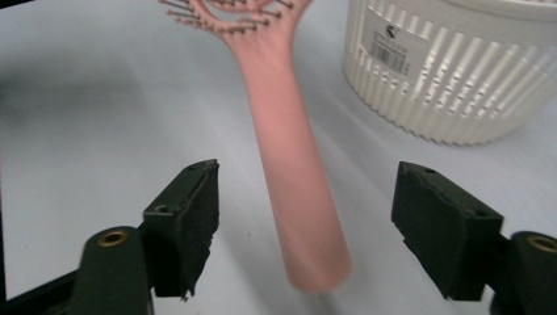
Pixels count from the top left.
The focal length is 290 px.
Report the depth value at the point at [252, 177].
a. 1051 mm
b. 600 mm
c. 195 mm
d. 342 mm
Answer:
c
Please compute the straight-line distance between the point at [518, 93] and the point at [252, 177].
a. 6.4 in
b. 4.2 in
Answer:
a
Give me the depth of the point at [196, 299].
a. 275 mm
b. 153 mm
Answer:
b
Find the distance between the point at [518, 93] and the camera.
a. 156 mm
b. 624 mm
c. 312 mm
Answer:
a
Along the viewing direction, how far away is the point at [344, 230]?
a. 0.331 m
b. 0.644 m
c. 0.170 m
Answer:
c
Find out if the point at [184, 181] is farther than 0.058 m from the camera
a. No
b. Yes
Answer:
b
